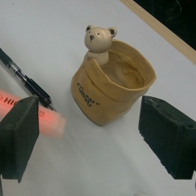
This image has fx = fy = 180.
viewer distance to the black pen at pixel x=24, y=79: 220 mm.
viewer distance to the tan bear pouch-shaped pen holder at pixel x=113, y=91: 177 mm.
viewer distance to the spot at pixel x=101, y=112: 205 mm.
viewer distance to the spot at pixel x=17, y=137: 65 mm.
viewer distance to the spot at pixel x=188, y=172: 78 mm.
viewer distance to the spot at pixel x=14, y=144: 63 mm.
